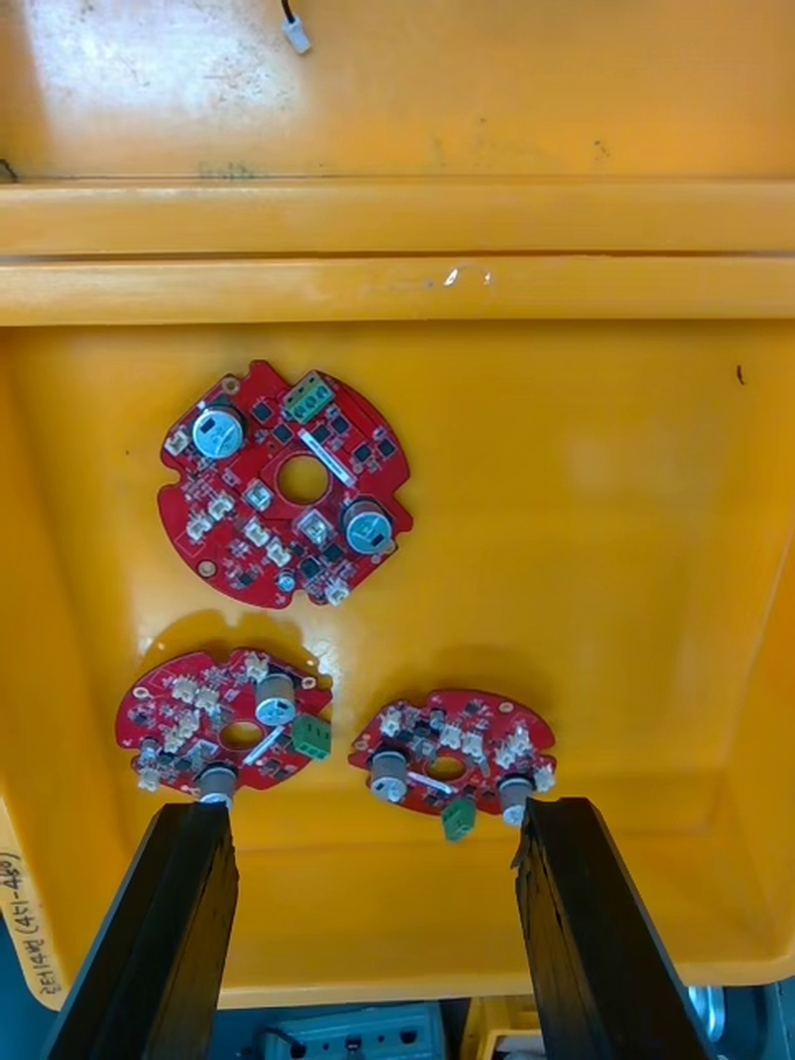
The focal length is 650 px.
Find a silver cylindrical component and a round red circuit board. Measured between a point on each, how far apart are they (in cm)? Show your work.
Silver cylindrical component: pixel (274, 698), depth ≈ 26.6 cm
Round red circuit board: pixel (239, 524), depth ≈ 24.3 cm
Gap in the image plane ≈ 7.2 cm
Depth gap = 26.6 − 24.3 = 2.3 cm
Distance = √(gap in the image plane² + depth gap²) = √(7.2² + 2.3²) = 7.6 cm
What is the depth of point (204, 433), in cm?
21.5
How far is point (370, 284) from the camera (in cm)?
16.1
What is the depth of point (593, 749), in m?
0.312
